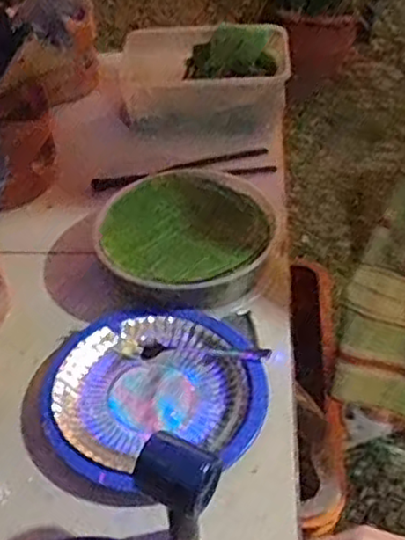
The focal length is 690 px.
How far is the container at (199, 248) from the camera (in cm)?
94.4
